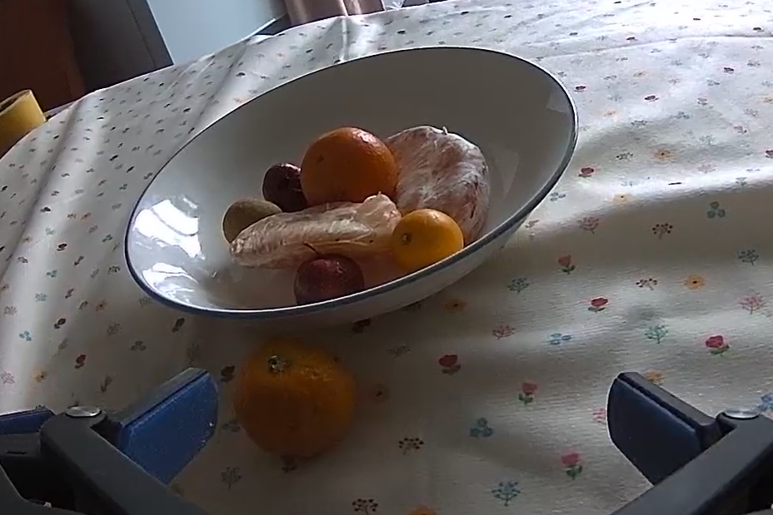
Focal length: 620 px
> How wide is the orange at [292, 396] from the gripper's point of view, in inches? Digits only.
1.4
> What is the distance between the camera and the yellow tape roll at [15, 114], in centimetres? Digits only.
55.4
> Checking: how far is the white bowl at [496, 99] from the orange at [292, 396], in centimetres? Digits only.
18.3
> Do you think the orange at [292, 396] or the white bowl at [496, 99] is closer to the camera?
orange
